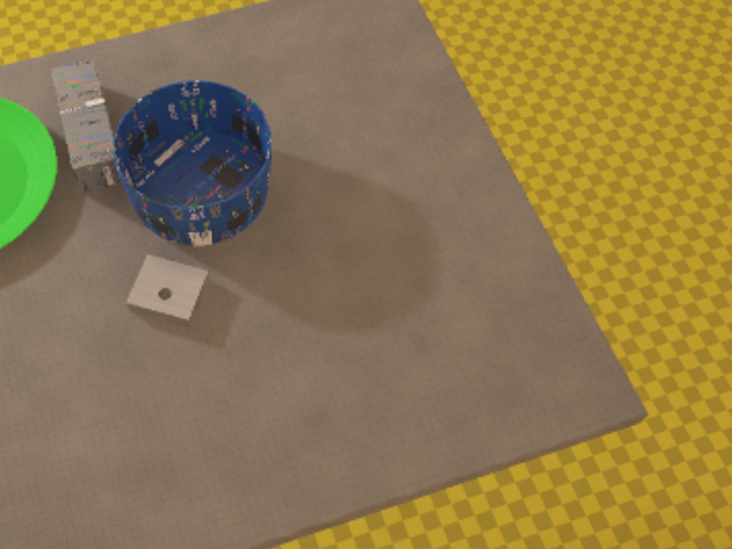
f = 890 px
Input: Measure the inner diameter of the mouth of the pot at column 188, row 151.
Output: 0.164 metres
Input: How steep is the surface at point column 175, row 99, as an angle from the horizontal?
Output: 87 degrees
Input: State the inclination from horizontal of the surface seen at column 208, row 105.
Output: 86 degrees
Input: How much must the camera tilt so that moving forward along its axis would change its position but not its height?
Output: 61 degrees
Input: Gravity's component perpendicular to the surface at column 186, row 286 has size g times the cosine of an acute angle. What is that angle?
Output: 1 degree
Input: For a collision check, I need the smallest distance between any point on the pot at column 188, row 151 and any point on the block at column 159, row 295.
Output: 0.030 metres
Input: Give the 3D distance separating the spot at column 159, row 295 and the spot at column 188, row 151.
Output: 0.195 metres
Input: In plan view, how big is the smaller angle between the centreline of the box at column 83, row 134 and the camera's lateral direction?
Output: 71 degrees
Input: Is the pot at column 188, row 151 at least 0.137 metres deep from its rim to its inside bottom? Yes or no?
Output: no
